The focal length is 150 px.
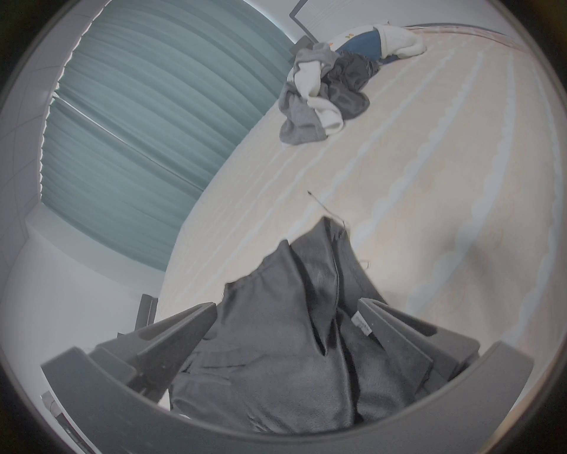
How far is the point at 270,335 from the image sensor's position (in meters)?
0.136

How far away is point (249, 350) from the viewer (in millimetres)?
145

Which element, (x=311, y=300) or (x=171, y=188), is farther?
(x=171, y=188)

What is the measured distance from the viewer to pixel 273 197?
11.15 inches

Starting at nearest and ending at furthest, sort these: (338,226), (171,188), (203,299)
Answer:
(338,226)
(203,299)
(171,188)

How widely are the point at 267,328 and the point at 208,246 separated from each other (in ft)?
1.173

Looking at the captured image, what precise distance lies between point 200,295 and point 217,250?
0.124m

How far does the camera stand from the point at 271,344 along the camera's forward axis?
0.426ft

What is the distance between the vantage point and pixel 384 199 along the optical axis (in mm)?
134

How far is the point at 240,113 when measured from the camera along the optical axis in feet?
3.866

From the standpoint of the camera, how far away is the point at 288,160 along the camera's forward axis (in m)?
0.313

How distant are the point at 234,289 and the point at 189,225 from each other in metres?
0.968

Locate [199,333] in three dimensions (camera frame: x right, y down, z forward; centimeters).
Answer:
(-4.5, 5.7, 6.7)

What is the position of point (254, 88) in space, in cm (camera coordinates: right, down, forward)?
(-25.8, -124.1, 106.5)

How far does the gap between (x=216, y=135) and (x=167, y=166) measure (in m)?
0.585

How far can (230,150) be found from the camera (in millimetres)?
1364

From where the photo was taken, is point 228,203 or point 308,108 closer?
point 308,108

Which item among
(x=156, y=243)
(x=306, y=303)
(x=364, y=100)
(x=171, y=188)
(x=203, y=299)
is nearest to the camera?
(x=306, y=303)

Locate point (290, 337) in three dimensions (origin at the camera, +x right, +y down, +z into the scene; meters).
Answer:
(0.007, 0.100, 0.122)

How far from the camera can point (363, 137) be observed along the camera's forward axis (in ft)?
0.616

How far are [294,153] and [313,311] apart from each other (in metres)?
0.296

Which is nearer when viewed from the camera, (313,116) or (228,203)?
(313,116)

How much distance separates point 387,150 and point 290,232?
16.4cm
